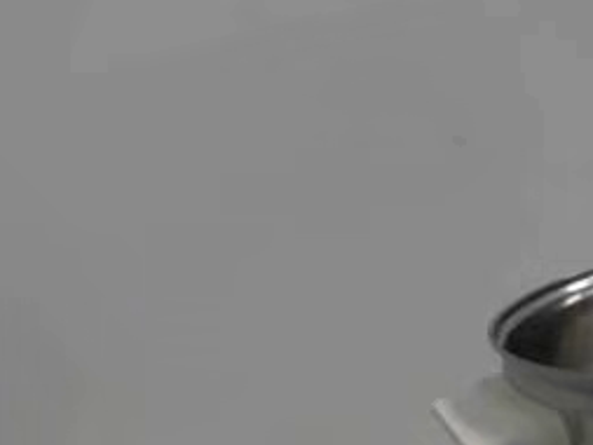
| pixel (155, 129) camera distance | 657 mm |
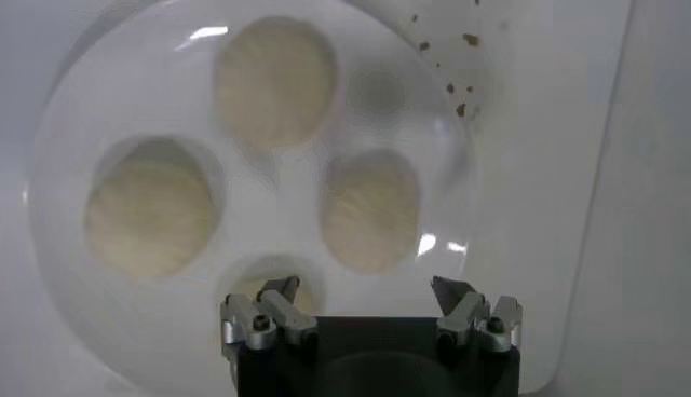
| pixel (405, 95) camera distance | 267 mm |
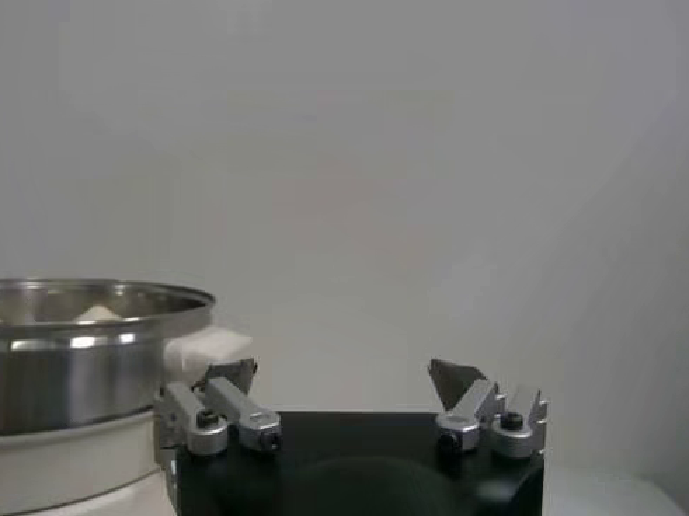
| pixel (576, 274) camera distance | 629 mm |
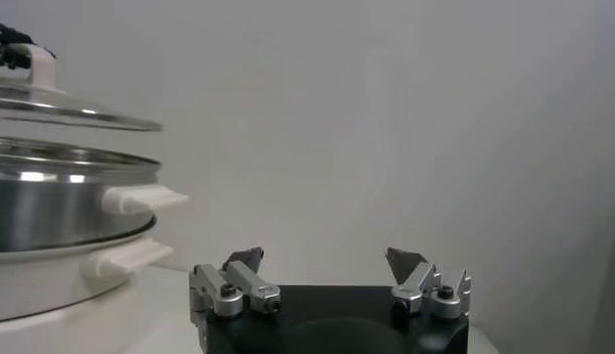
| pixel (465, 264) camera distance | 612 mm |
